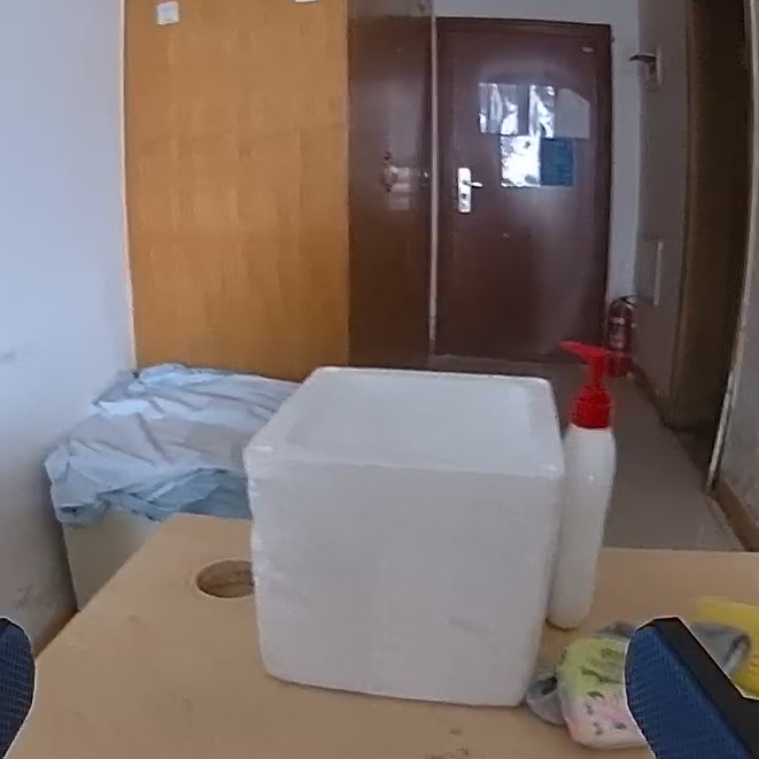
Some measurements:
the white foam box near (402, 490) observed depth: 14 inches
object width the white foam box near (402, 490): 7 inches
